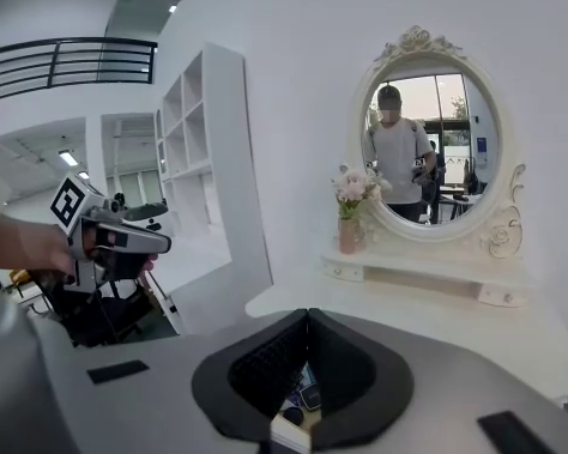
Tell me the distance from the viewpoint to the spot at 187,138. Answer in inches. Approximately 37.5 inches.
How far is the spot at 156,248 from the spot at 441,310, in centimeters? About 67.1 centimeters, straight-line.
